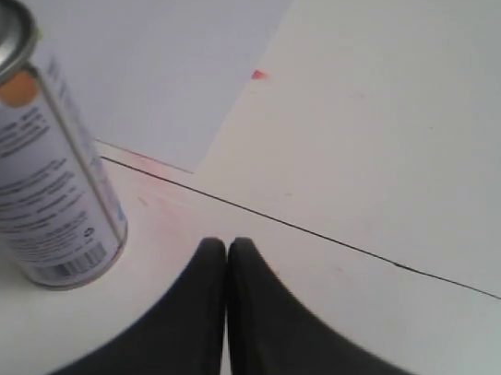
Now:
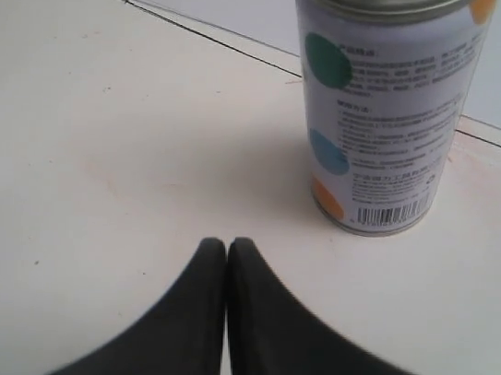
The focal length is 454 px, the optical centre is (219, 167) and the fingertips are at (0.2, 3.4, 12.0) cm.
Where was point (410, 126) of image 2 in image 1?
[13, 194]
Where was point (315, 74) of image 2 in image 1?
out of view
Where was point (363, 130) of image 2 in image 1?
out of view
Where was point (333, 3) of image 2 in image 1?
out of view
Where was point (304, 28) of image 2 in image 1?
out of view
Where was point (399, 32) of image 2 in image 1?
out of view
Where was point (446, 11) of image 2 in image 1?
out of view
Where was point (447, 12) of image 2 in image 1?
out of view
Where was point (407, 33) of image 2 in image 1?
out of view
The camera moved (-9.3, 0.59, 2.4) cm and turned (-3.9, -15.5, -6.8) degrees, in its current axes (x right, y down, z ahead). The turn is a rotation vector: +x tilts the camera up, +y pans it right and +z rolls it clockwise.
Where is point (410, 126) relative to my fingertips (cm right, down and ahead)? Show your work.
Same point in image 1: (13, 194)
Lens distortion: small
Without the rotation = (13, 194) rotated by (3.9, 15.5, 6.8) degrees = (148, 146)
Shift in x = 148 − 410 = -262 px
Pixels from centre = 148 − 219 = -71 px
Depth = (focal length × move right − pixels from centre × move ahead) / shift = (454 × (-9.3) − (-71) × 2.4) / (-262) = (-4222.2 − (-170.4)) / (-262) = -4051.8 / (-262) = 15.5 cm
Right of the camera = (x − centre x) × depth / focal length = (410 − 219) × 15.5 / 454 = 6.5 cm
Down from the camera = (y − centre y) × depth / focal length = (126 − 167) × 15.5 / 454 = -1.4 cm
Offset = (right, down, depth) − fingertips = (6.5, -1.4, 15.5) − (0.2, 3.4, 12.0) = (6.3, -4.8, 3.5) cm
Is that point where the fingertips would close? no
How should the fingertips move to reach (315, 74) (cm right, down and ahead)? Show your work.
Same point in image 1: out of view, so can't triangulate
Estimated depth ≈ 15.6 cm
Right of the camera = (x − centre x) × depth / focal length = (315 − 219) × 15.6 / 454 = 3.3 cm
Down from the camera = (y − centre y) × depth / focal length = (74 − 167) × 15.6 / 454 = -3.2 cm
Offset = (right, down, depth) − fingertips = (3.3, -3.2, 15.6) − (0.2, 3.4, 12.0) = (3.1, -6.6, 3.6) cm
Is that point where the fingertips would close? no
